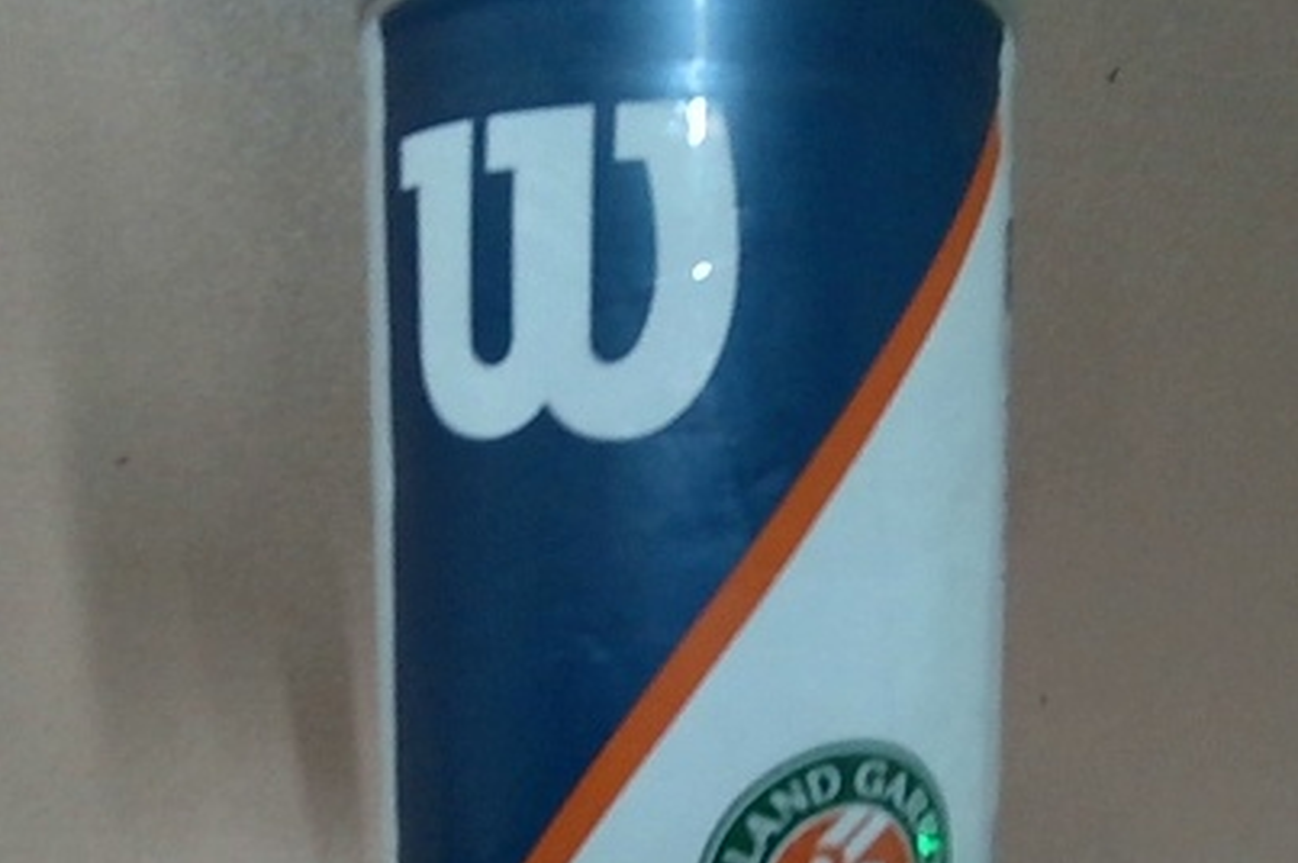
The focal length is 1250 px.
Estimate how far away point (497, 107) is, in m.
0.113
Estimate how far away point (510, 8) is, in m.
0.111
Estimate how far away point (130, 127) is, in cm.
17.7
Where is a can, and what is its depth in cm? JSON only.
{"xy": [694, 188], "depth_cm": 11.0}
